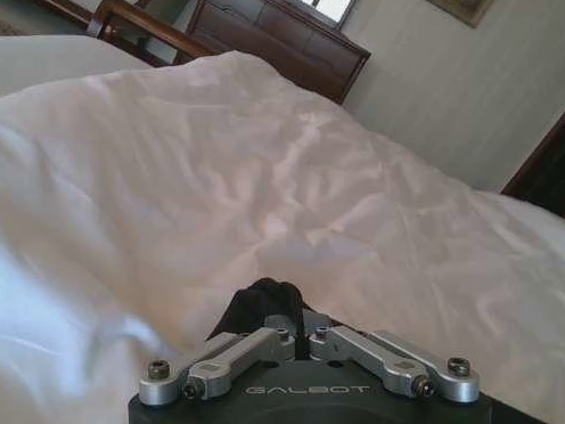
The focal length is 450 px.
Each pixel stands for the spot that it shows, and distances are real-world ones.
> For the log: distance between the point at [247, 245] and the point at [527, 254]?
80.9 centimeters
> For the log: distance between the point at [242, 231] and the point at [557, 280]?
78.8 centimeters
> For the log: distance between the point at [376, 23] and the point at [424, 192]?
257.1 centimeters
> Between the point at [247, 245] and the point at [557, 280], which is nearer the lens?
the point at [247, 245]
